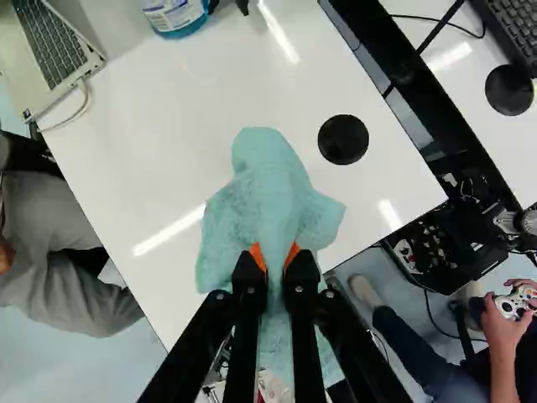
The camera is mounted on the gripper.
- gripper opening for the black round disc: 9 cm
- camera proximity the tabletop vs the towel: The towel
